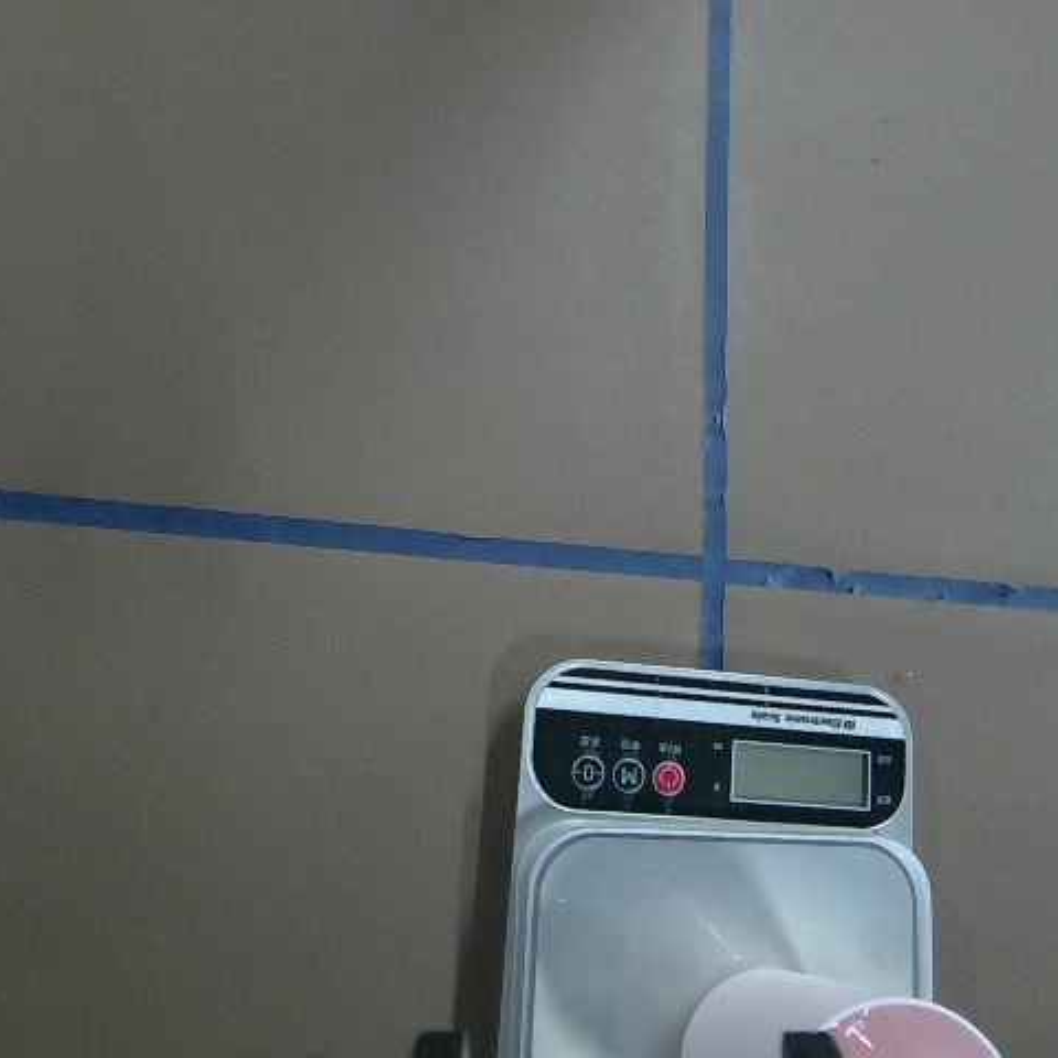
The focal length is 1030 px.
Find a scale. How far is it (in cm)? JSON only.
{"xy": [713, 821], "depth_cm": 36.4}
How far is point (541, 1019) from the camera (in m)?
0.328
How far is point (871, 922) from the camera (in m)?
0.357
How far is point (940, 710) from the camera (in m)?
0.411
